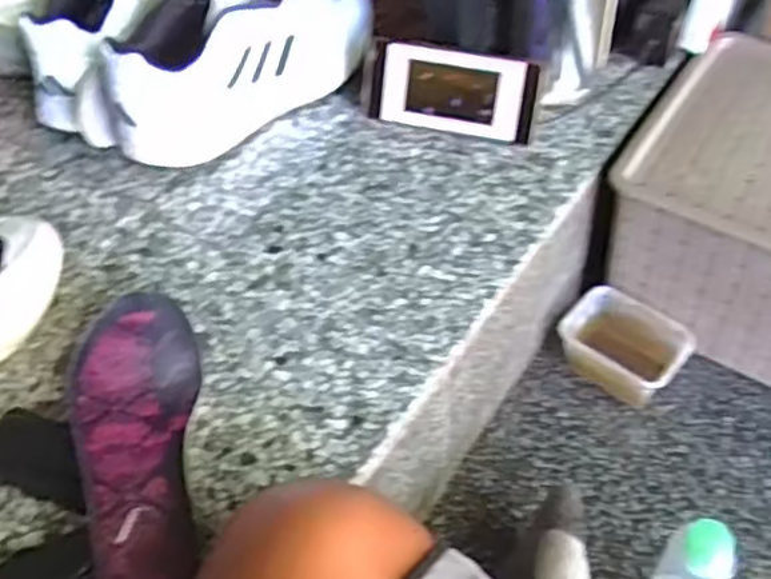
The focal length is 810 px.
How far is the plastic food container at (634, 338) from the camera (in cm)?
77.7
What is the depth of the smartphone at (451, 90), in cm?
75.2
